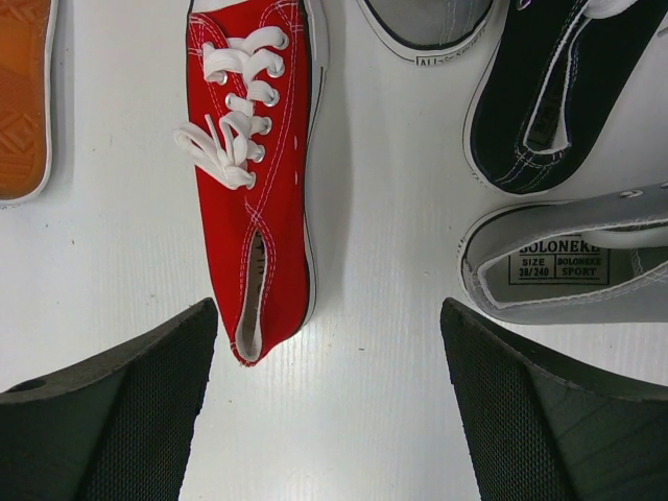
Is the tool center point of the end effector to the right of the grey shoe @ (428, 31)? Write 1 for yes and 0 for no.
0
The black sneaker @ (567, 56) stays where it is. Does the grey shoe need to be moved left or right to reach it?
right
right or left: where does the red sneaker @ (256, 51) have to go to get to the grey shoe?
right
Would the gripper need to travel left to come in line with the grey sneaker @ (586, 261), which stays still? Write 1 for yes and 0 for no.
0
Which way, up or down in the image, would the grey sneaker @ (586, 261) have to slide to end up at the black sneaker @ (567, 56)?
up
